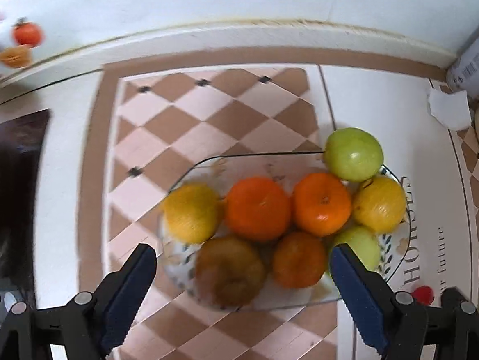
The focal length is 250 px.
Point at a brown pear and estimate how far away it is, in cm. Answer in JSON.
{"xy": [229, 271], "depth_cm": 19.3}
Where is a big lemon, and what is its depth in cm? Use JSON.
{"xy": [379, 204], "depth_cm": 21.2}
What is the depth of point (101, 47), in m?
0.29
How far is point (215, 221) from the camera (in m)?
0.22
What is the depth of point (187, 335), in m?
0.23
